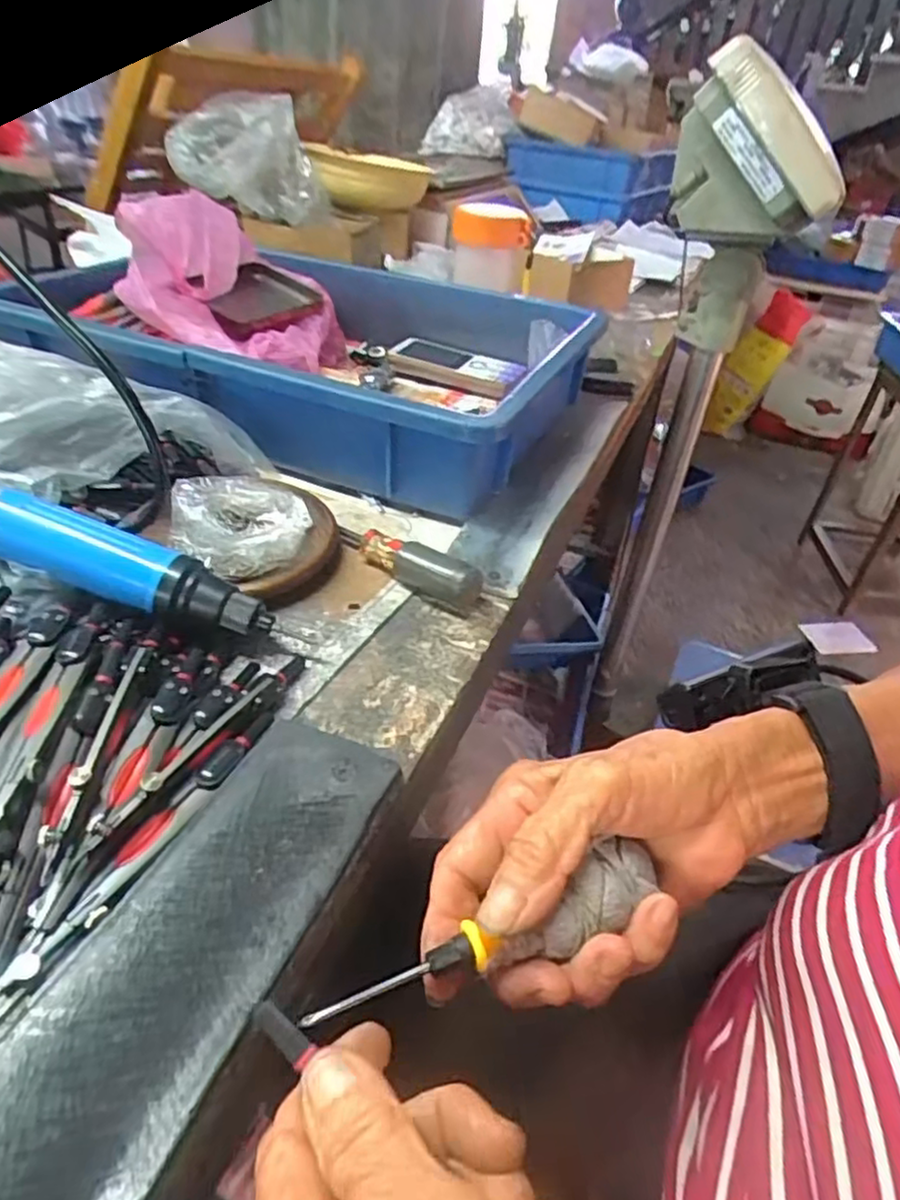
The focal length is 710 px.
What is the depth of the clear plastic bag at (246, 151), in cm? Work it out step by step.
Endpoints: (166, 159), (310, 160)
Real size ≈ 16.9 cm
Apparent size = √((310 − 166)² + (160 − 159)²) = 144 px
Depth = focal length × real size / apparent size = 710 × 16.9 / 144 = 83.3 cm
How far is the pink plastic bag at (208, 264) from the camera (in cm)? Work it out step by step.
Endpoints: (114, 287), (345, 339)
Real size ≈ 19.9 cm
Apparent size = √((345 − 114)² + (339 − 287)²) = 237 px
Depth = focal length × real size / apparent size = 710 × 19.9 / 237 = 59.6 cm
